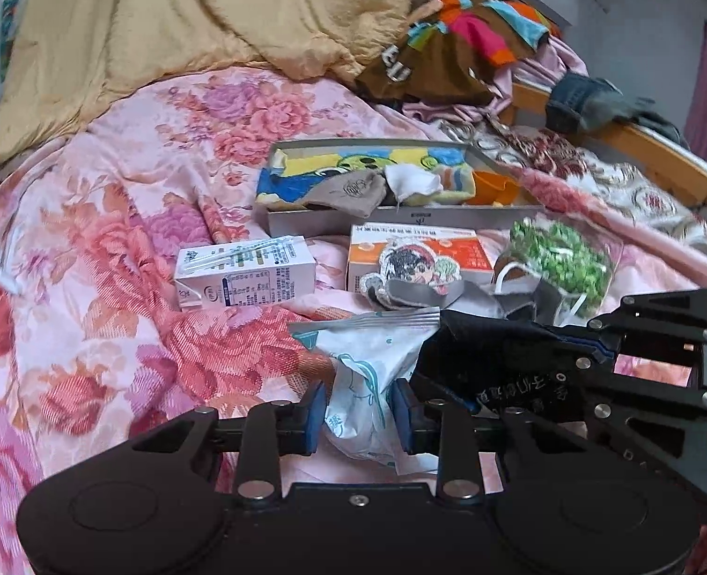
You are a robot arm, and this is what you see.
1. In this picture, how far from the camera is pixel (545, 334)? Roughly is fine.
The camera sees pixel (545, 334) at a depth of 14 centimeters.
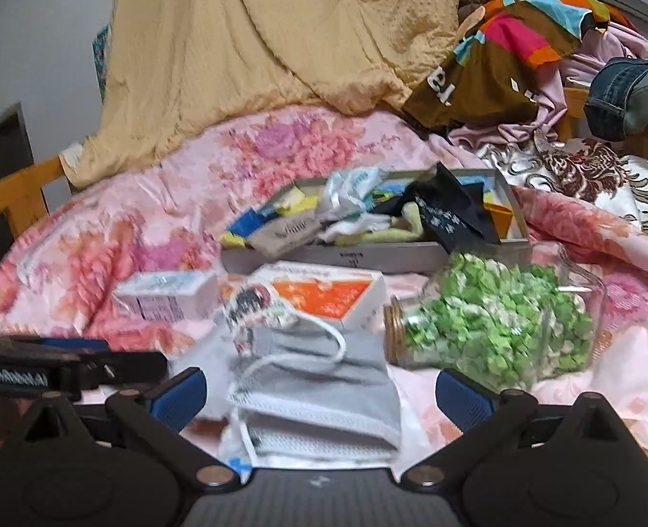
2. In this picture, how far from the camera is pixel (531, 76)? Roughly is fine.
The camera sees pixel (531, 76) at a depth of 52 centimeters.
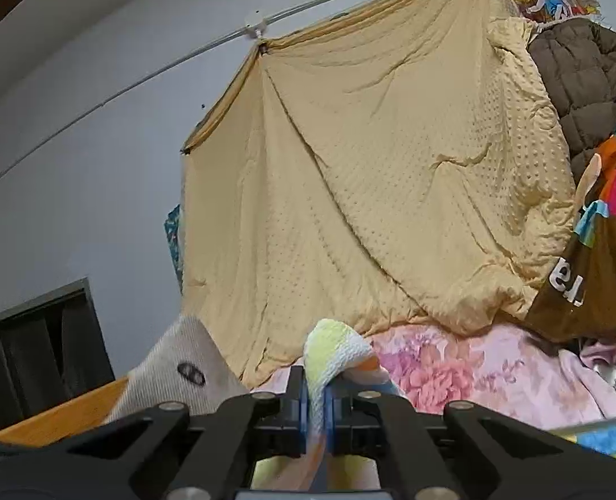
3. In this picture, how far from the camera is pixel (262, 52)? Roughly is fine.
The camera sees pixel (262, 52) at a depth of 143 centimeters.
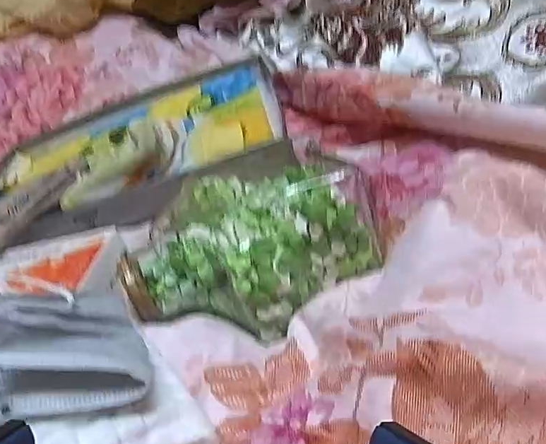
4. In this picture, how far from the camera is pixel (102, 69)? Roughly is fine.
The camera sees pixel (102, 69) at a depth of 80 centimeters.
